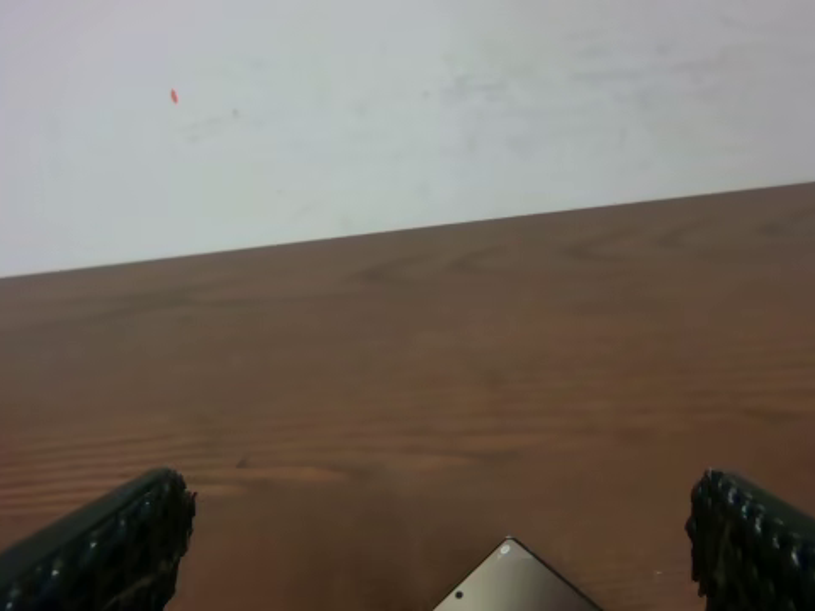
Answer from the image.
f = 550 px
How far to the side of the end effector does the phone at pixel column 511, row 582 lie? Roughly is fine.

0.03 m right.

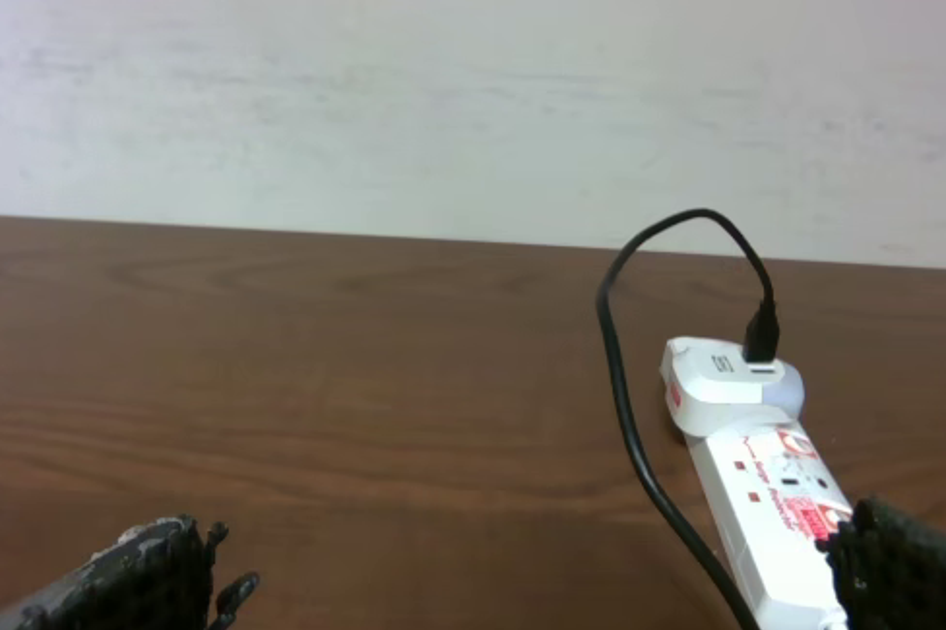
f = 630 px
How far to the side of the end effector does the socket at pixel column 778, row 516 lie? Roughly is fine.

0.13 m right.

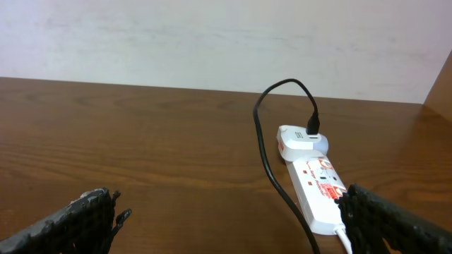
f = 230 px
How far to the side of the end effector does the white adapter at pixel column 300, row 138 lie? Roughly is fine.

0.11 m right.

